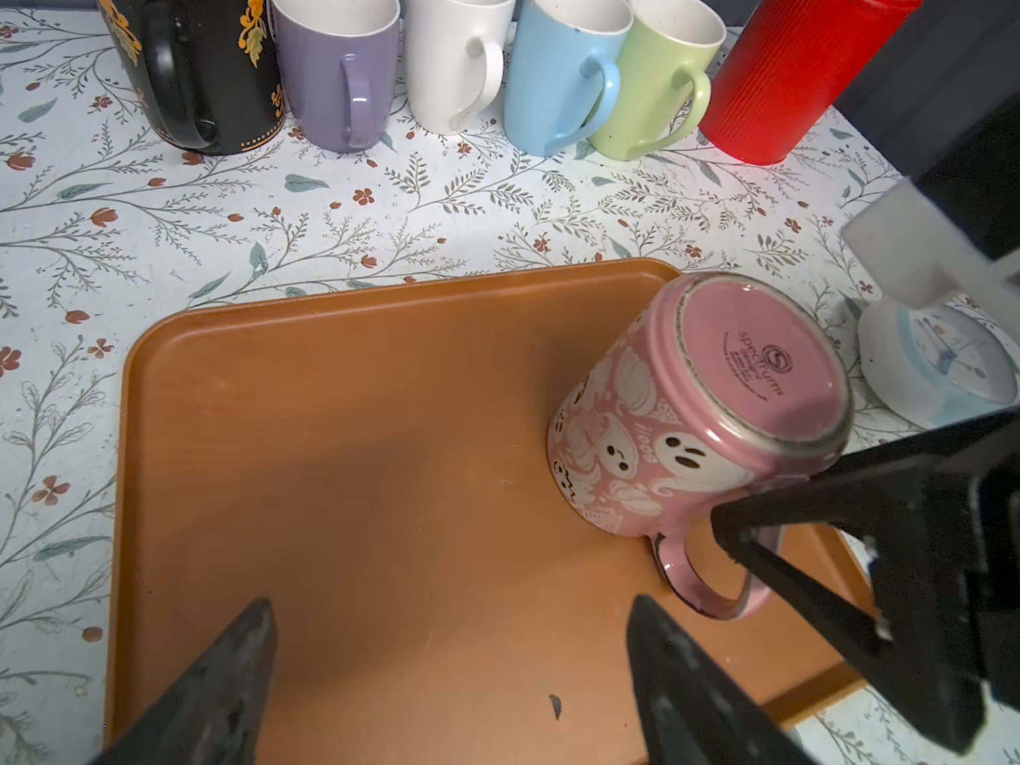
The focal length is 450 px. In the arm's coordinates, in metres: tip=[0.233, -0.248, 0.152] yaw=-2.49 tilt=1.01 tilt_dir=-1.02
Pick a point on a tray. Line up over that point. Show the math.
Tray: pixel (365, 453)
Spot straight below the gripper: (398, 643)
Offset right in the picture: about -0.024 m
Offset up in the picture: about 0.086 m
Picture right, in the arm's axes = (cos(yaw), sin(yaw)) = (cos(-2.49), sin(-2.49)) = (-0.795, -0.606)
Picture up, in the arm's axes = (-sin(yaw), cos(yaw)) = (0.606, -0.795)
Move = offset right * picture right + offset up * picture up = -0.024 * (-0.795, -0.606) + 0.086 * (0.606, -0.795) = (0.071, -0.054) m
Goal = tip + move = (0.233, -0.248) + (0.071, -0.054) = (0.304, -0.302) m
Distance to move = sqrt(0.071^2 + (-0.054)^2) = 0.089 m
Lined up before the move (within 0.02 m)? 0.089 >= 0.02, so no
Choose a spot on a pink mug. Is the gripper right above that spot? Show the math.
Pink mug: pixel (702, 397)
Spot straight below the gripper: (398, 643)
Offset right in the picture: about 0.098 m
Offset up in the picture: about 0.070 m
Picture right, in the arm's axes = (cos(yaw), sin(yaw)) = (cos(-2.49), sin(-2.49)) = (-0.795, -0.606)
Picture up, in the arm's axes = (-sin(yaw), cos(yaw)) = (0.606, -0.795)
Move = offset right * picture right + offset up * picture up = 0.098 * (-0.795, -0.606) + 0.070 * (0.606, -0.795) = (-0.035, -0.115) m
Goal = tip + move = (0.233, -0.248) + (-0.035, -0.115) = (0.198, -0.363) m
Distance to move = sqrt((-0.035)^2 + (-0.115)^2) = 0.120 m
Lined up (within 0.02 m)? 0.120 >= 0.02, so no
